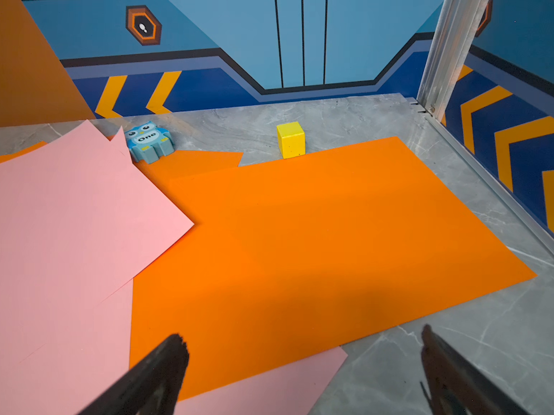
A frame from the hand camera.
Working left-to-right across the frame, which of the small yellow cube at pixel (x=291, y=138) and the blue owl toy gets handled last, the blue owl toy or the small yellow cube at pixel (x=291, y=138)?
A) the blue owl toy B) the small yellow cube
B
Is the list [the small yellow cube at pixel (x=291, y=138), the blue owl toy] already sorted by image x from largest to smallest, with x growing rightward?
A) no B) yes
B
